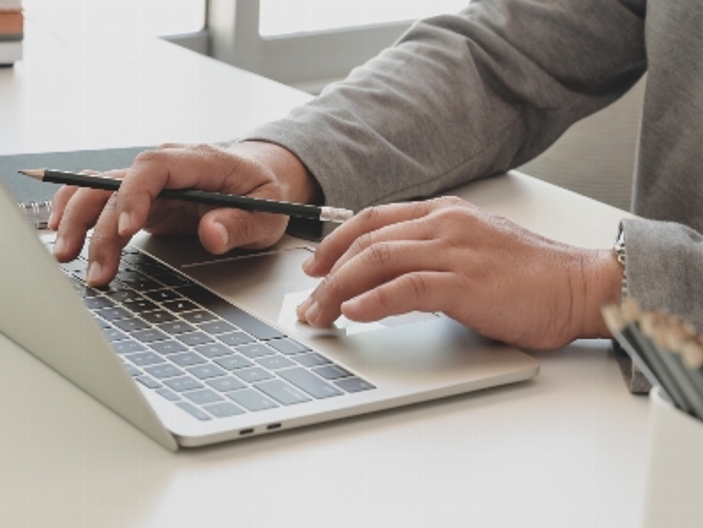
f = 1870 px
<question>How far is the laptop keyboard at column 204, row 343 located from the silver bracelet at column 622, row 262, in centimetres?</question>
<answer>roughly 24.0 centimetres</answer>
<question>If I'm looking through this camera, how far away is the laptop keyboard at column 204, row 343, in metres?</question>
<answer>roughly 0.985 metres</answer>
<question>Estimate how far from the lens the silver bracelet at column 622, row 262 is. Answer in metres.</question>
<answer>roughly 1.034 metres</answer>
